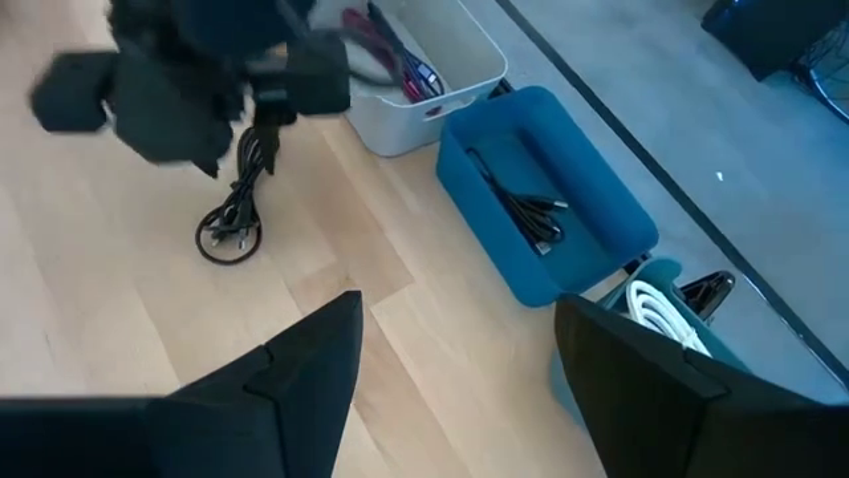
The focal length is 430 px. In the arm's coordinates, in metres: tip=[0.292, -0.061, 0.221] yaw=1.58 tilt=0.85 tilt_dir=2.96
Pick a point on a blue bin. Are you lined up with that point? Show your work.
Blue bin: at (551, 211)
Where the gripper would land if it went straight down: (367, 404)
Error right in the image ≈ 0.166 m
Error up in the image ≈ 0.179 m
Image right, in the arm's axes = (cos(yaw), sin(yaw)) = (cos(1.58), sin(1.58)) = (-0.009, 1.000)
Image up, in the arm's axes = (-sin(yaw), cos(yaw)) = (-1.000, -0.009)
Move = error right · image right + error up · image up = 0.166 · (-0.009, 1.000) + 0.179 · (-1.000, -0.009) = (-0.180, 0.164) m
Goal = tip + move = (0.292, -0.061) + (-0.180, 0.164) = (0.112, 0.103) m
Length of the move = √((-0.180)² + 0.164²) = 0.244 m
Lined up (within 0.02 m)? 0.244 ≥ 0.02, so no
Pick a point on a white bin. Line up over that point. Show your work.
White bin: at (426, 55)
Where the gripper would land if it went straight down: (367, 404)
Error right in the image ≈ 0.040 m
Error up in the image ≈ 0.365 m
Image right, in the arm's axes = (cos(yaw), sin(yaw)) = (cos(1.58), sin(1.58)) = (-0.009, 1.000)
Image up, in the arm's axes = (-sin(yaw), cos(yaw)) = (-1.000, -0.009)
Move = error right · image right + error up · image up = 0.040 · (-0.009, 1.000) + 0.365 · (-1.000, -0.009) = (-0.365, 0.037) m
Goal = tip + move = (0.292, -0.061) + (-0.365, 0.037) = (-0.073, -0.024) m
Length of the move = √((-0.365)² + 0.037²) = 0.367 m
Lined up to begin with (within 0.02 m)? 0.367 ≥ 0.02, so no
